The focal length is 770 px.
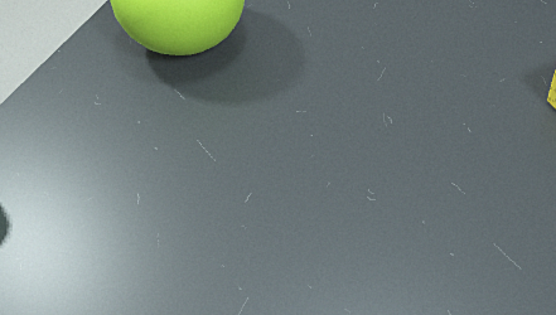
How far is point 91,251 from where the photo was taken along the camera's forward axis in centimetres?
42.4

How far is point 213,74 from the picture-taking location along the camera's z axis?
50.4 cm

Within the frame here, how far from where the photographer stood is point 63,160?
467 mm

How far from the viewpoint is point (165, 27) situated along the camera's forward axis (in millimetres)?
470

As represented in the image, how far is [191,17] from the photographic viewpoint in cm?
46.8

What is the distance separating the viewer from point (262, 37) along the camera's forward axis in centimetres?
52.4
